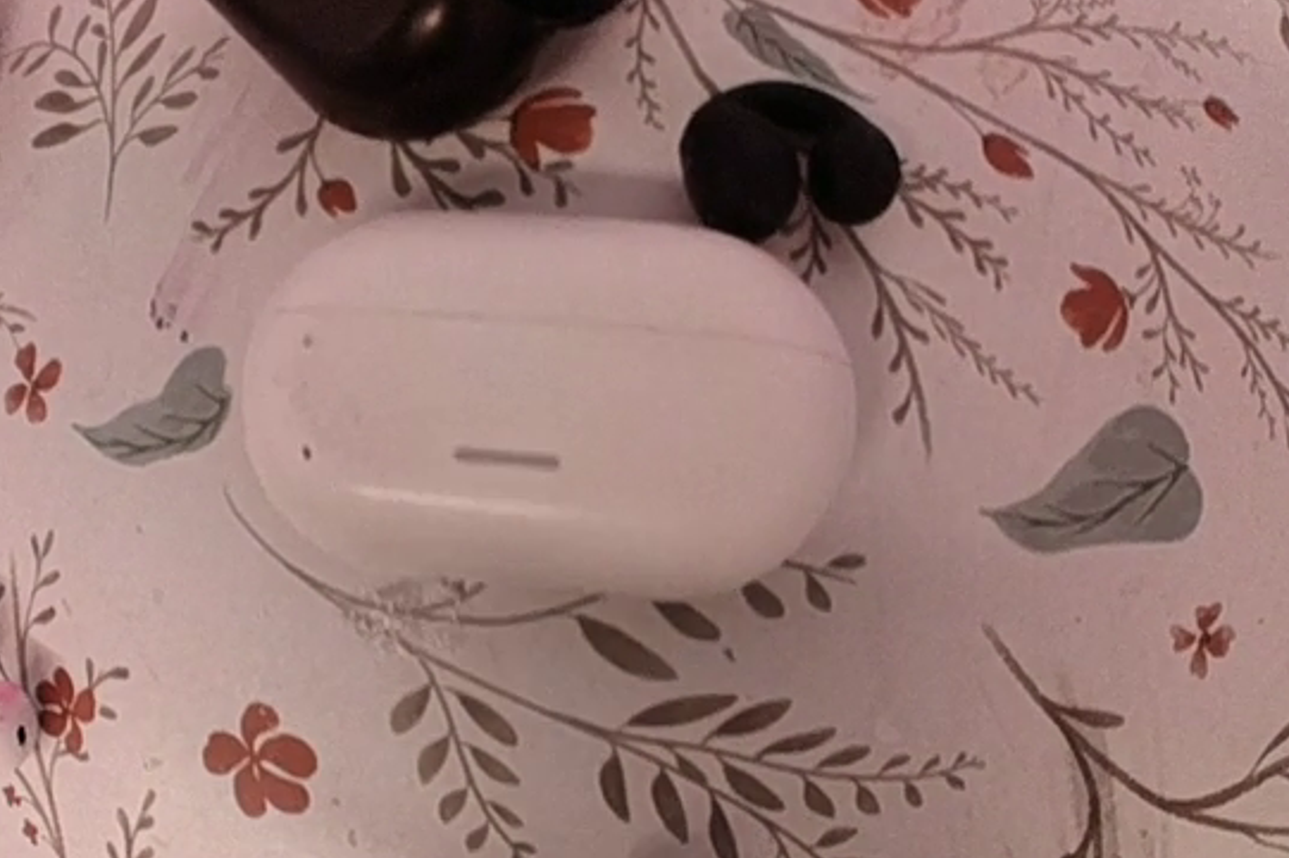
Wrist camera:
width (the closed white case at (546, 401)) = 38 mm
Euclidean the black case at (382, 27)–the closed white case at (546, 401) = 48 mm
